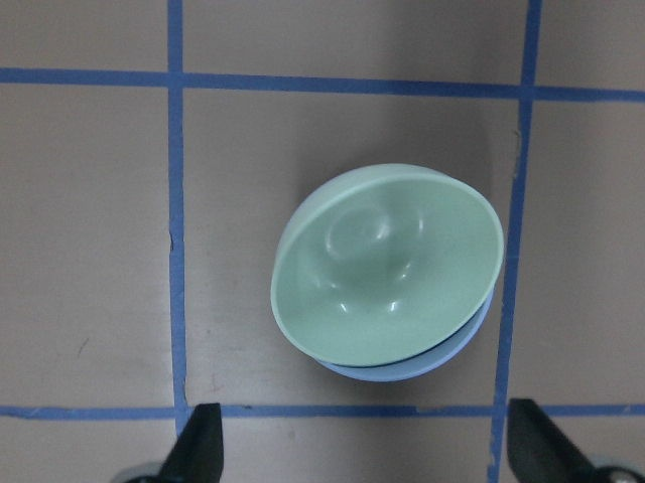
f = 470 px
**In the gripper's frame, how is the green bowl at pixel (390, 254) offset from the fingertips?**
Shift 1.3 in to the right, 1.2 in up and 6.7 in forward.

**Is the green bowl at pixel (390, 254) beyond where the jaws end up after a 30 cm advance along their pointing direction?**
no

